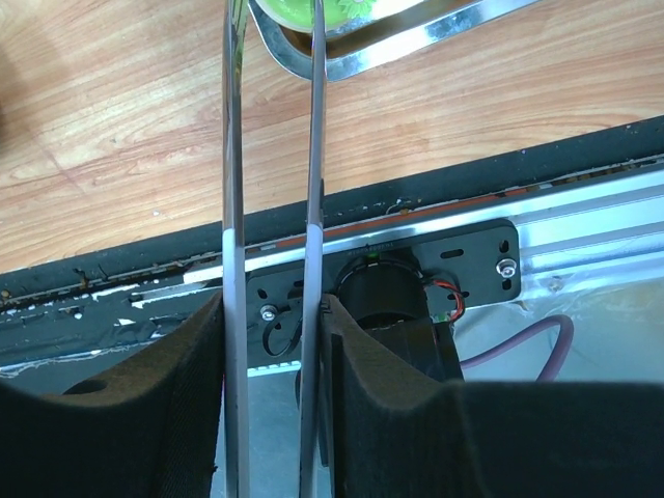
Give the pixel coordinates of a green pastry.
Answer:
(298,11)

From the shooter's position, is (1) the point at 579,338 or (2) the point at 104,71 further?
(1) the point at 579,338

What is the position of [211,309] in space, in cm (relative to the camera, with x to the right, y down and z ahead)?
(-3.4, 1.7, 12.3)

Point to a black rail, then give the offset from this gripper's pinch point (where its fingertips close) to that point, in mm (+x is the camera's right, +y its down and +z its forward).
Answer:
[470, 174], offset (115, -70, 171)

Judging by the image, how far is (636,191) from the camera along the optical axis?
0.31 meters

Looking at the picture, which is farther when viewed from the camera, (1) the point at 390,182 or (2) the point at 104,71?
(1) the point at 390,182

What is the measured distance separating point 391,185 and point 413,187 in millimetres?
16

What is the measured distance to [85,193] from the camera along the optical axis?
30.9 cm

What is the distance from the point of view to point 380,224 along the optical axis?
33.3 cm

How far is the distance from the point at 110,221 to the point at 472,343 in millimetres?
310

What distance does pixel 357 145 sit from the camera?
0.944 ft

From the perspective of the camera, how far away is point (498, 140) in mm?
286

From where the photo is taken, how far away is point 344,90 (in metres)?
0.27

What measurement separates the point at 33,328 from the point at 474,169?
405 millimetres

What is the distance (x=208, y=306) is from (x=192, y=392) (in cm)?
3.6

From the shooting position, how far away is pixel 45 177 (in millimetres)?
302

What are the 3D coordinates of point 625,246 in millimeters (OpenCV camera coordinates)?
(206, -2, 332)

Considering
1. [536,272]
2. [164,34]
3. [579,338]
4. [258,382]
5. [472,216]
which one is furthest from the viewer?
[258,382]

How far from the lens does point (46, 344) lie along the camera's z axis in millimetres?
405
